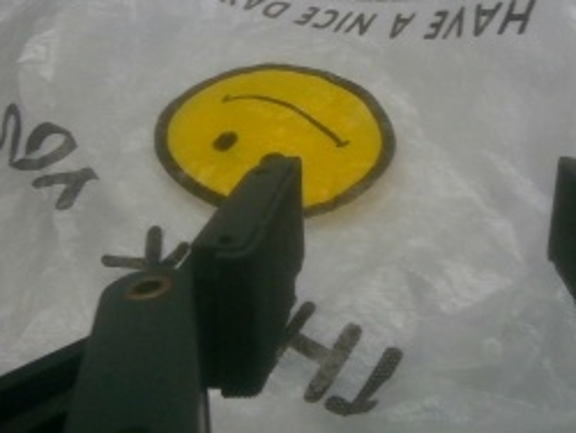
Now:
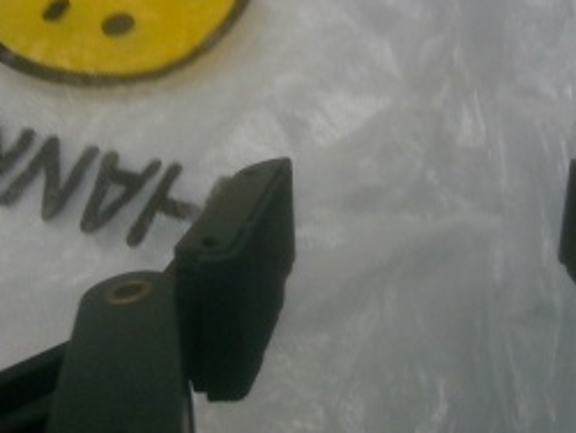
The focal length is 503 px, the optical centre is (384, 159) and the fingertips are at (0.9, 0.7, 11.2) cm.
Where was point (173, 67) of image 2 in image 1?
[317, 211]
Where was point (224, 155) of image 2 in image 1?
[356, 304]
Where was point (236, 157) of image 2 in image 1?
[366, 308]
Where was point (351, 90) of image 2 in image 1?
[475, 265]
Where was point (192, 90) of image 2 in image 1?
[331, 236]
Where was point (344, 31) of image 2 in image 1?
[472, 207]
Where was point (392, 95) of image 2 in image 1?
[514, 277]
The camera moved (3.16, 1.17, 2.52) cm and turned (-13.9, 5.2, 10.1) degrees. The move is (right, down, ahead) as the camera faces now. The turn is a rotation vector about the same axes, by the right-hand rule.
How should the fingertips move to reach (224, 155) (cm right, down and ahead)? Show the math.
Match in image 1: (356, 304)
Lens distortion: small
With the camera's turn undone = (356, 304) rotated by (13.9, -5.2, -10.1) degrees = (326, 186)
Disparity in x = 326 - 224 = 102 px
Pixels from centre = 326 - 384 = -58 px
Depth = (focal length · move right - pixels from centre · move ahead) / disparity = (503 · 3.16 - (-58) · 2.52) / 102 = (1589.48 - (-146.16)) / 102 = 1735.64 / 102 = 17.0 cm
Right of the camera = (x - centre x) · depth / focal length = (224 - 384) · 17.0 / 503 = -5.4 cm
Down from the camera = (y - centre y) · depth / focal length = (155 - 159) · 17.0 / 503 = -0.1 cm
Offset = (right, down, depth) - fingertips = (-5.4, -0.1, 17.0) - (0.9, 0.7, 11.2) = (-6.3, -0.8, 5.8) cm
Is that point where the fingertips would close? no
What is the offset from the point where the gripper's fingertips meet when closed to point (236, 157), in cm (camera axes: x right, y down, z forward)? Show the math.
Match in image 1: (366, 308)
Lens distortion: small
With the camera's turn undone = (366, 308) rotated by (13.9, -5.2, -10.1) degrees = (337, 188)
Disparity in x = 337 - 236 = 101 px
Pixels from centre = 337 - 384 = -47 px
Depth = (focal length · move right - pixels from centre · move ahead) / disparity = (503 · 3.16 - (-47) · 2.52) / 101 = (1589.48 - (-118.44)) / 101 = 1707.92 / 101 = 16.9 cm
Right of the camera = (x - centre x) · depth / focal length = (236 - 384) · 16.9 / 503 = -5.0 cm
Down from the camera = (y - centre y) · depth / focal length = (157 - 159) · 16.9 / 503 = -0.1 cm
Offset = (right, down, depth) - fingertips = (-5.0, -0.1, 16.9) - (0.9, 0.7, 11.2) = (-5.9, -0.8, 5.7) cm
Is that point where the fingertips would close? no
